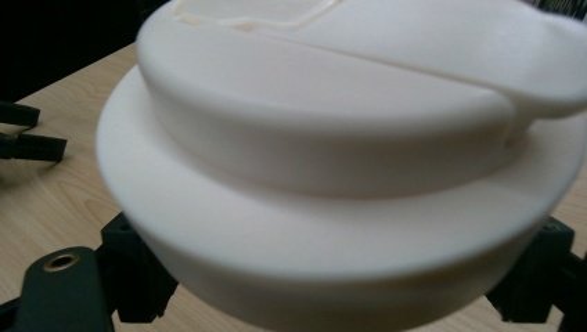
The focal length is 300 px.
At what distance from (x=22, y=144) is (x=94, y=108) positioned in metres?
0.115

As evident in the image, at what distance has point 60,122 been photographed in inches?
14.30

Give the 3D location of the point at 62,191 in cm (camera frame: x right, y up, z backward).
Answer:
(-21.6, -2.4, -28.0)

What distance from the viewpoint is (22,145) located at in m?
0.274

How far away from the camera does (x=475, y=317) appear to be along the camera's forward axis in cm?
17.4

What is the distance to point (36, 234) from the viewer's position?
0.249m

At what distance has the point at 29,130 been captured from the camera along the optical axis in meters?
0.358

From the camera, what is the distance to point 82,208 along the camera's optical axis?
26.3 cm

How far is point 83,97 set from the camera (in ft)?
1.309

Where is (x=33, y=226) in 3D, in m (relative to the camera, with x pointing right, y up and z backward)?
(-0.221, -0.052, -0.255)

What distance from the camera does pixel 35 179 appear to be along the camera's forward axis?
0.973 ft

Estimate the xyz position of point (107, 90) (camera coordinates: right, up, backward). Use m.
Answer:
(-0.251, 0.102, -0.404)

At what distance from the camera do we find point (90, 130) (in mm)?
344

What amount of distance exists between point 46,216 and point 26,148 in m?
0.070

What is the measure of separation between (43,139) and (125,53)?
25.1 cm

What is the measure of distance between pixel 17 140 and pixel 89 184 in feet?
0.235
